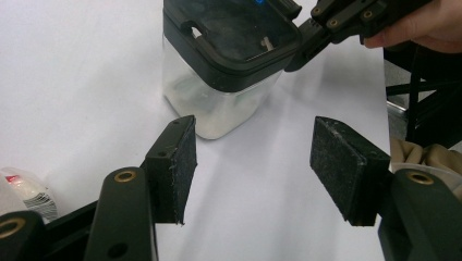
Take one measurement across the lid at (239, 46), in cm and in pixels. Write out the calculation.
Actual size ≈ 7.8 cm
Endpoints: (173, 46), (298, 46)
Size in the image = 298 - 173 = 125 px
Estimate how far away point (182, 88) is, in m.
0.17
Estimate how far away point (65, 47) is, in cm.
20.6
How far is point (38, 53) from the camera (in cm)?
19.7
